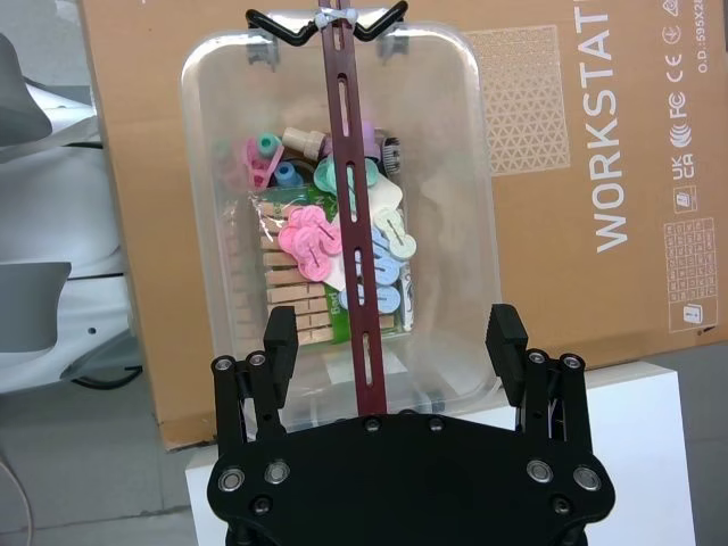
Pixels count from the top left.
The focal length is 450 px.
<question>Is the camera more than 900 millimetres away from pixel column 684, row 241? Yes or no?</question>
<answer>No.</answer>
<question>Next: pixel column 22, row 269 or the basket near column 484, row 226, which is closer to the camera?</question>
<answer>basket near column 484, row 226</answer>
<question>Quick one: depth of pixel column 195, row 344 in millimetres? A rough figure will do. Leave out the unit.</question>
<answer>430</answer>
